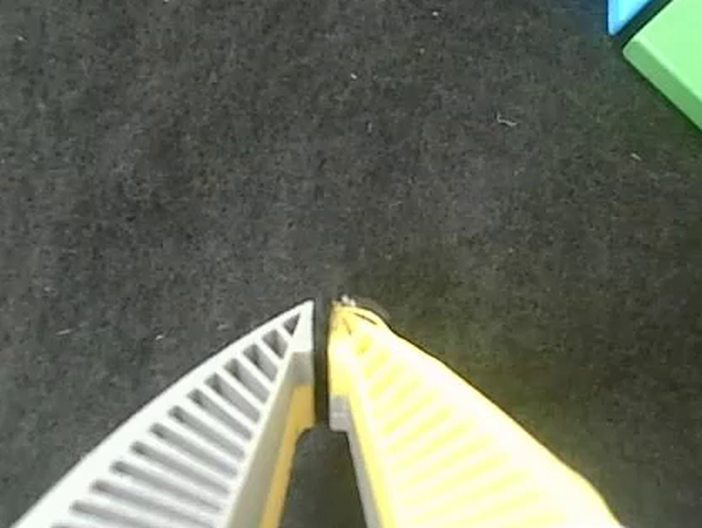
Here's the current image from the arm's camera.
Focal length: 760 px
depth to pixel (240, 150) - 145 mm
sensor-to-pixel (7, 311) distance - 144 mm
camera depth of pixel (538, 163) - 140 mm
